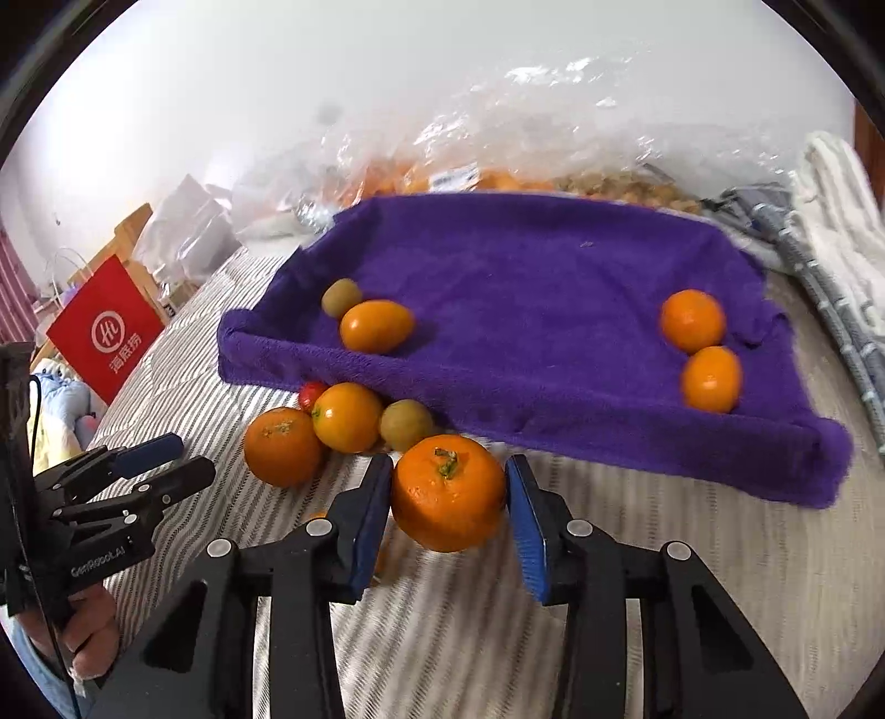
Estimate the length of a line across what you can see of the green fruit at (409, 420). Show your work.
Real size ≈ 2.4 cm
Edges: (382, 437), (428, 410)
Size in pixels = √((428 - 382)² + (437 - 410)²) = 53 px
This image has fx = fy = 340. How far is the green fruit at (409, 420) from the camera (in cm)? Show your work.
Depth = focal length × real size / size in pixels = 340 × 2.4 / 53 = 15.4 cm
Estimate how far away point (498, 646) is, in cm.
9.6
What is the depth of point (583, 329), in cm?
18.5
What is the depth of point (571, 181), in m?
0.287
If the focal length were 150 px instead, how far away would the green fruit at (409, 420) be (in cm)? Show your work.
Depth = focal length × real size / size in pixels = 150 × 2.4 / 53 = 6.8 cm
